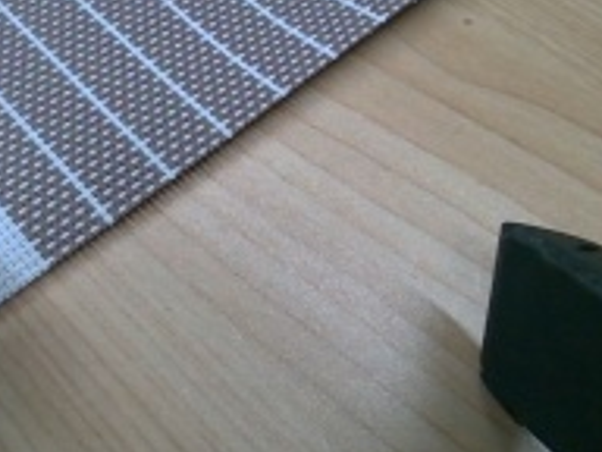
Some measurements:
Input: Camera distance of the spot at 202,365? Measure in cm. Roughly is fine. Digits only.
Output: 11
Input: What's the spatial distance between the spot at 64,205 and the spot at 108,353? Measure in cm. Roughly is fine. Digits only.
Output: 3
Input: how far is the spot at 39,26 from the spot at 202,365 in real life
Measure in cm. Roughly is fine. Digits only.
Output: 8
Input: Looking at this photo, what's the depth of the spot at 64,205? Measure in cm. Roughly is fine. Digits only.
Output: 12
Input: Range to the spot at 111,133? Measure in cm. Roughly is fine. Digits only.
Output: 13
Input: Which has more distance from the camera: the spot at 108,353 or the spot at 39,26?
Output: spot at 39,26
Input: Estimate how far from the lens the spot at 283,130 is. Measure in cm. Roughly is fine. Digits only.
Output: 14
